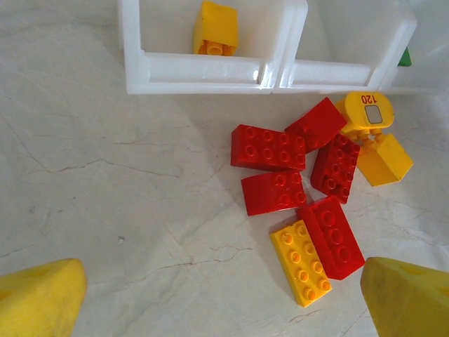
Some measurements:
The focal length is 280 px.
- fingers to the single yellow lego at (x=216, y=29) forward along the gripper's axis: 18.7 cm
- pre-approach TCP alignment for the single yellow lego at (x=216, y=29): Left: 0.4 cm, up: 7.7 cm
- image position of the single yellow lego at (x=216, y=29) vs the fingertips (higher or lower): Higher
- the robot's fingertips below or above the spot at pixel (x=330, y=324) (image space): Above
